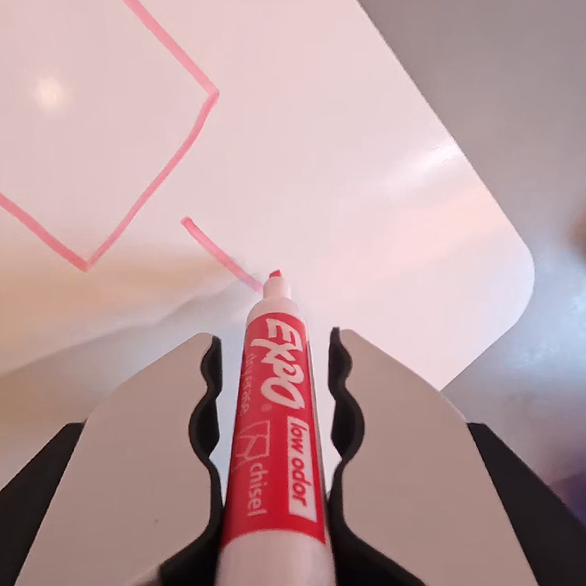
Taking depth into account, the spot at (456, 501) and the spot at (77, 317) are 0.134 meters apart.
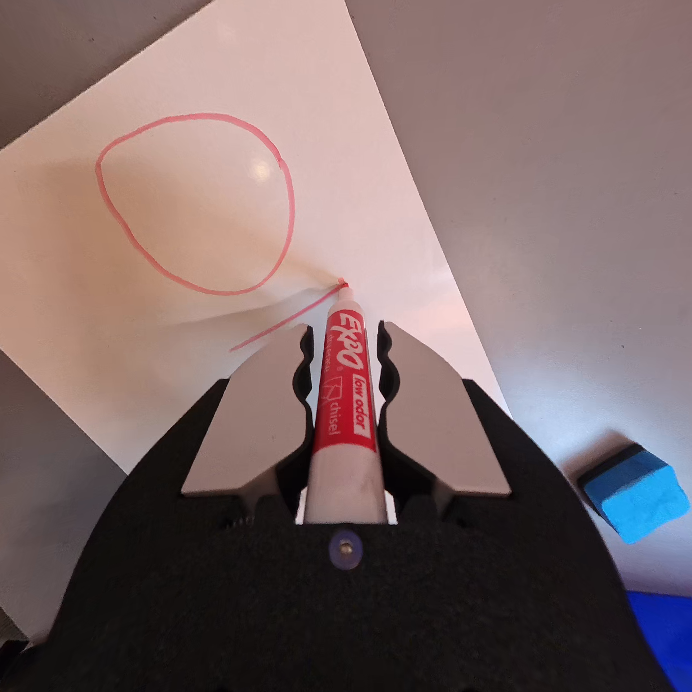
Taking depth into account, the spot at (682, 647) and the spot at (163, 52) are 0.473 meters apart.
